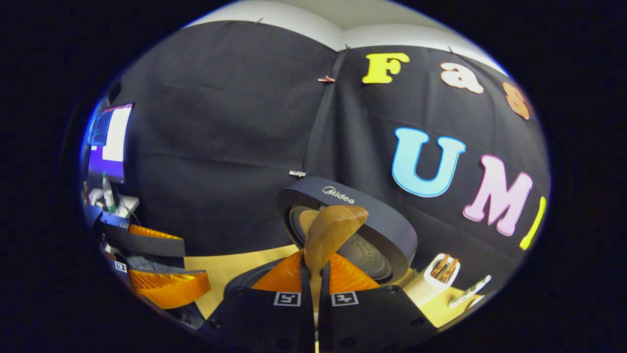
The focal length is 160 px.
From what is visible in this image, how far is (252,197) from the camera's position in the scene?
857mm

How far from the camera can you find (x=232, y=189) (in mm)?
768

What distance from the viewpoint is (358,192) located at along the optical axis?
0.146 m

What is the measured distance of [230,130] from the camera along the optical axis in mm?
661

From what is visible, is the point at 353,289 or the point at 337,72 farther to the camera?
the point at 337,72

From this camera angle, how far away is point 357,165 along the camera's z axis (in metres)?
0.770

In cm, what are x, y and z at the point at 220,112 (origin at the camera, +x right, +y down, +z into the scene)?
(-44.2, -36.5, 58.9)

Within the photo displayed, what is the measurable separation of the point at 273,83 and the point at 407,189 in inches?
35.86

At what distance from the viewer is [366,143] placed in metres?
0.747

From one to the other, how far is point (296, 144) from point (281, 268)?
0.893m

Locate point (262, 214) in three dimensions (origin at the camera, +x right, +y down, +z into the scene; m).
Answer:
(-0.318, 0.244, 0.939)

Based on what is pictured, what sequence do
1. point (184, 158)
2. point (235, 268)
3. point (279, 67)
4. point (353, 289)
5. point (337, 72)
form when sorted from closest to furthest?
1. point (353, 289)
2. point (235, 268)
3. point (184, 158)
4. point (279, 67)
5. point (337, 72)

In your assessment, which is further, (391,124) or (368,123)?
(368,123)

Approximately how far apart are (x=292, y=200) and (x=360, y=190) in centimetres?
63.4

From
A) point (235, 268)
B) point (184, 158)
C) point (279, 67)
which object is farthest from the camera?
point (279, 67)

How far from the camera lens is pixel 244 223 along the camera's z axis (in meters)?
0.870

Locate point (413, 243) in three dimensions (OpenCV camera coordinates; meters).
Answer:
(0.095, 0.068, 0.116)

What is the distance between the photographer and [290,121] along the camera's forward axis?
849 mm

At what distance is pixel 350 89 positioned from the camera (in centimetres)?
79.6

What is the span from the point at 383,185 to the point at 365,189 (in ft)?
0.308

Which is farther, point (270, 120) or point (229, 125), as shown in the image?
point (270, 120)

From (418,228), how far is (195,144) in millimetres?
1113
